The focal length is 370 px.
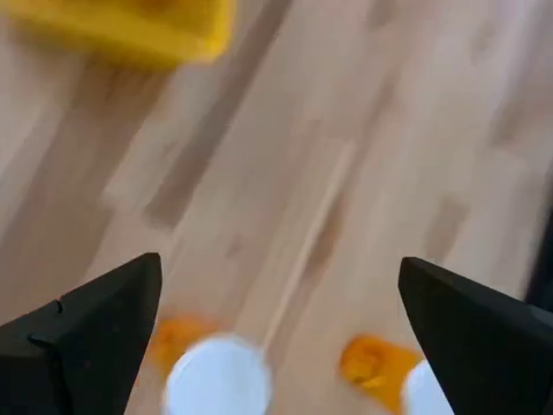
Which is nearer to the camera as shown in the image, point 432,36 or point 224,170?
point 224,170

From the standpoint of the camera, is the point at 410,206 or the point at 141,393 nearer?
the point at 141,393

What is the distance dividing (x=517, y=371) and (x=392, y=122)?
0.831ft

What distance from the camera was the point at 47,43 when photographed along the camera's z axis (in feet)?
0.600

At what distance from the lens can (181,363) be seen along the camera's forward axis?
0.151 meters

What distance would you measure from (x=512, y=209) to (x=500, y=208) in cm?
1.8

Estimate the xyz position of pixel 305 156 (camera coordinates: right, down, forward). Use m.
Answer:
(0.020, -0.035, 0.258)

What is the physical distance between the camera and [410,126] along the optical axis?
309 mm

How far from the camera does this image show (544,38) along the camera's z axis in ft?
1.341

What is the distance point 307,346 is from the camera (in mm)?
253

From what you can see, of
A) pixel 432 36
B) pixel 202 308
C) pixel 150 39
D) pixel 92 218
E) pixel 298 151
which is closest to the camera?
pixel 150 39

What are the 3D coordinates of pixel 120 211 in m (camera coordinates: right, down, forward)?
(-0.085, 0.002, 0.198)

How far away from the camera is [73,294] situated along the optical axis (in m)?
0.076

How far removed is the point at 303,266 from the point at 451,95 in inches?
8.19

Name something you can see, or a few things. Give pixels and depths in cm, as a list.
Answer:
- basket (129, 28): 15.1 cm
- white cap (218, 376): 15.8 cm

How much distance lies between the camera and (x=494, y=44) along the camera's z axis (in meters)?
0.367

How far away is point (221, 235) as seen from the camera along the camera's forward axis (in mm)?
226
